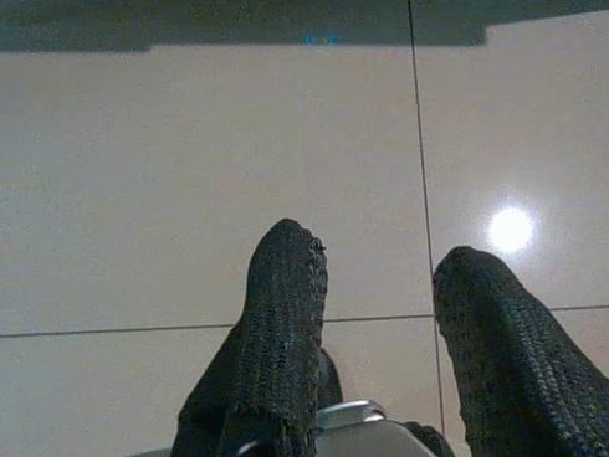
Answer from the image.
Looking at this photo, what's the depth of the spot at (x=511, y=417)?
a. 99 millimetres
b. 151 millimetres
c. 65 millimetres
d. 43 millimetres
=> c
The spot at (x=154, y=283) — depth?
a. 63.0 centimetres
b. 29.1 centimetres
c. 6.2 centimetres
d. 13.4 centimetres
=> a
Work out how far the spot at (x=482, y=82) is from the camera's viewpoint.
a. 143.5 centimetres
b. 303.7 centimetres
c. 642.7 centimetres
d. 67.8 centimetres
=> d
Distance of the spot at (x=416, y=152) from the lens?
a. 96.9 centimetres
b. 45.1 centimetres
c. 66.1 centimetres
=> c
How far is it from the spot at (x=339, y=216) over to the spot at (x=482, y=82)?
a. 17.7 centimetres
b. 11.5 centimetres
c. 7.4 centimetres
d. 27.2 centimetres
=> d
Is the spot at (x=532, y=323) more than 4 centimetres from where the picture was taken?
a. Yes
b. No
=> a
